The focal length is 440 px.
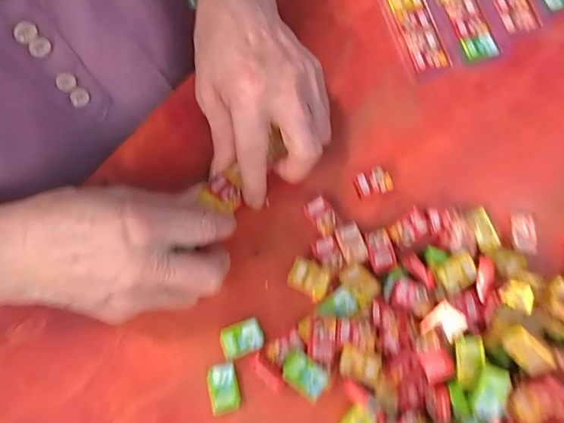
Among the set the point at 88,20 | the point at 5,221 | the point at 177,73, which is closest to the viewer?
the point at 5,221

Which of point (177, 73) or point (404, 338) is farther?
point (177, 73)

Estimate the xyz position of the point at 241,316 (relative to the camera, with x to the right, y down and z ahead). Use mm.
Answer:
(-27, 70, 292)

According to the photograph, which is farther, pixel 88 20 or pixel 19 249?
pixel 88 20

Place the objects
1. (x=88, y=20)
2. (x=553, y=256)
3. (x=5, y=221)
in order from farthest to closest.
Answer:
(x=553, y=256) → (x=88, y=20) → (x=5, y=221)

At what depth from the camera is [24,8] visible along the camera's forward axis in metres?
0.25

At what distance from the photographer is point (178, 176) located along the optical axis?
314mm

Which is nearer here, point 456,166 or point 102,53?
point 102,53

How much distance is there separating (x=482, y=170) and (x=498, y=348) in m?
0.13

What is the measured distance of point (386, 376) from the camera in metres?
0.27

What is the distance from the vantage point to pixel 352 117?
1.085 feet

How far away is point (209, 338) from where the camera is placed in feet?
0.94

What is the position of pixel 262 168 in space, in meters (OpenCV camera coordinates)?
(-0.013, -0.028, 0.287)

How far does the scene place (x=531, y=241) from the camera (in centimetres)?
30.8

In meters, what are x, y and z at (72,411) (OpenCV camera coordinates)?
(-0.132, 0.127, 0.277)

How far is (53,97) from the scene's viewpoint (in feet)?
0.96

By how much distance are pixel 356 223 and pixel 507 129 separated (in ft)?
0.46

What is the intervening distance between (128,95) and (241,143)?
0.364 ft

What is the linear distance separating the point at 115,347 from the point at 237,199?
126 mm

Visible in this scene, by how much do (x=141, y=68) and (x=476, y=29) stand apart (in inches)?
10.04

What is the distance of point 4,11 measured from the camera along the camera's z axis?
23.8 cm

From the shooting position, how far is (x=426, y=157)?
1.060 ft

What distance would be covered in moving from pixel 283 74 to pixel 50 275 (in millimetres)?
175
